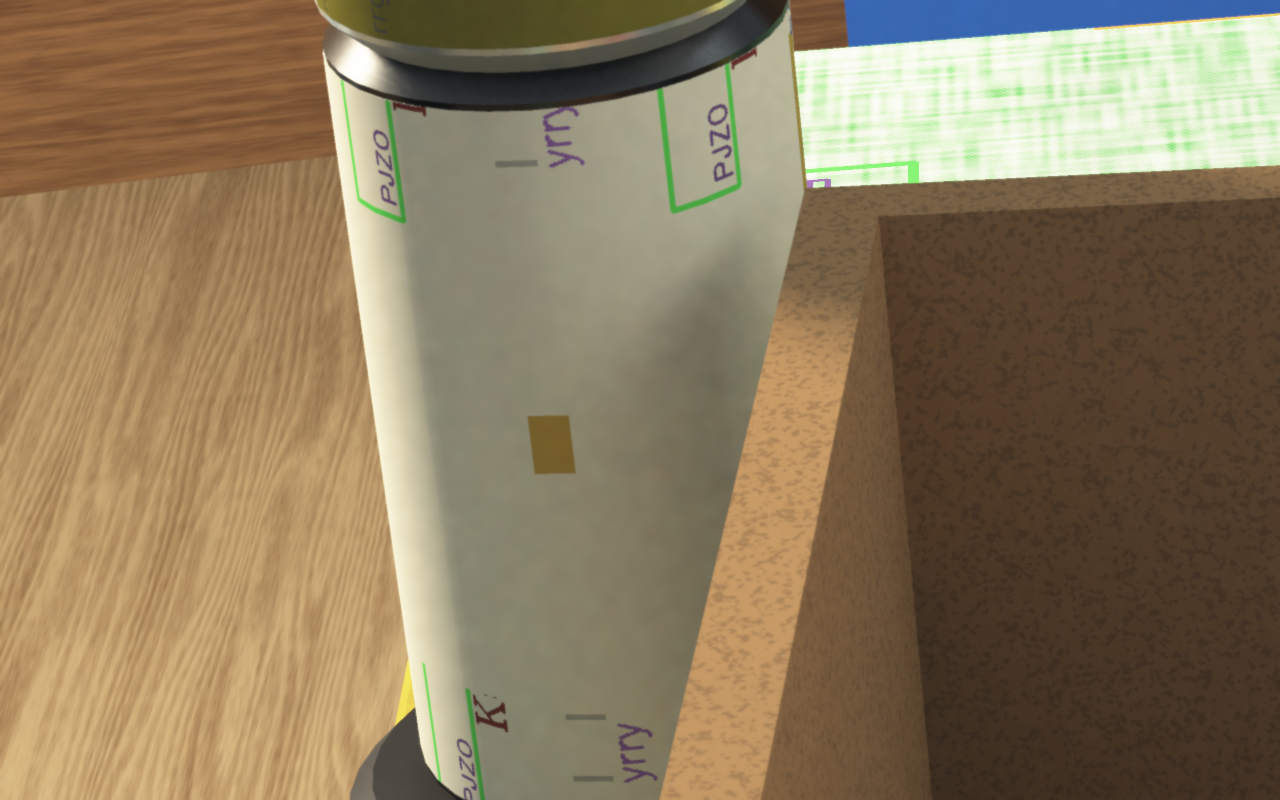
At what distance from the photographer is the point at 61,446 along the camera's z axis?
9.352ft

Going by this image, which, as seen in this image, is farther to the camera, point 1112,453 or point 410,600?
point 410,600

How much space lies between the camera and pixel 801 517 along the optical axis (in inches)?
23.48

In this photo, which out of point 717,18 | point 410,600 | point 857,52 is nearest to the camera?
point 717,18

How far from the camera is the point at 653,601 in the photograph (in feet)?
2.327

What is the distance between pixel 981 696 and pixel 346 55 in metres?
0.127

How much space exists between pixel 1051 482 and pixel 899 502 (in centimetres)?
2.1

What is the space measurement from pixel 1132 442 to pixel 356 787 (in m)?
0.143

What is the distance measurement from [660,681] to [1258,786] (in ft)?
0.282

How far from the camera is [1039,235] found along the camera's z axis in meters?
0.674

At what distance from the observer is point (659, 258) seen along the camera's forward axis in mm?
689

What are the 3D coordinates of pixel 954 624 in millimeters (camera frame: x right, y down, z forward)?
(44, 31, 701)

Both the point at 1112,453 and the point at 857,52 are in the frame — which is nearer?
the point at 1112,453

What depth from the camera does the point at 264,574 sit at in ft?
8.782

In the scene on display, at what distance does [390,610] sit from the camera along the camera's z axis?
262.3 cm

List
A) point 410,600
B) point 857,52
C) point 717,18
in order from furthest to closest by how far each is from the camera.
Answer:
point 857,52 > point 410,600 > point 717,18

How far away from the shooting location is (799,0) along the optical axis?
318.5cm

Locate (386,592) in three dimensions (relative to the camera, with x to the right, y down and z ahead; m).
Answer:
(-0.134, 0.101, 2.642)

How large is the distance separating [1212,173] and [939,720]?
0.089 m

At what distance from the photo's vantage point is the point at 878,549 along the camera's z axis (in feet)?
2.161

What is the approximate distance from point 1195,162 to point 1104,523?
43.3cm

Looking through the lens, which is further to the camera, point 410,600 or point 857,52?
point 857,52

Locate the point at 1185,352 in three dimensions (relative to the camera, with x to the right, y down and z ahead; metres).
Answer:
(0.074, -0.006, 0.679)
